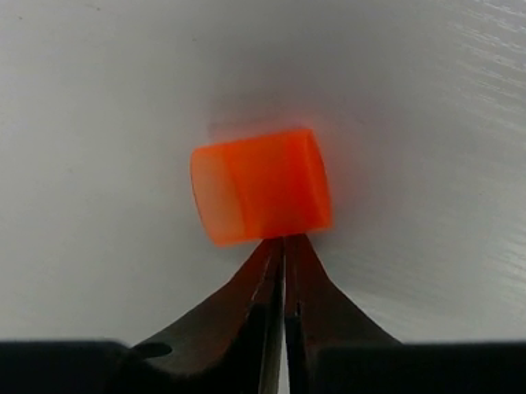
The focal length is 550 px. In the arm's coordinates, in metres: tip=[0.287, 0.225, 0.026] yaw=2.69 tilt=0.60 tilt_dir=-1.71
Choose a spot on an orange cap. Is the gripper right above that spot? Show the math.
Orange cap: at (261, 186)
Going straight down, the gripper lands at: (289, 240)
Offset right in the image ≈ -0.004 m
Offset up in the image ≈ 0.020 m
Image right, in the arm's axes = (cos(yaw), sin(yaw)) = (cos(2.69), sin(2.69)) = (-0.900, 0.436)
Image up, in the arm's axes = (-sin(yaw), cos(yaw)) = (-0.436, -0.900)
Move = offset right × image right + offset up × image up = -0.004 × (-0.900, 0.436) + 0.020 × (-0.436, -0.900) = (-0.005, -0.020) m
New position = tip + move = (0.287, 0.225) + (-0.005, -0.020) = (0.282, 0.205) m
Distance to move = √((-0.005)² + (-0.020)²) = 0.021 m
Lined up (within 0.02 m)? 0.021 ≥ 0.02, so no
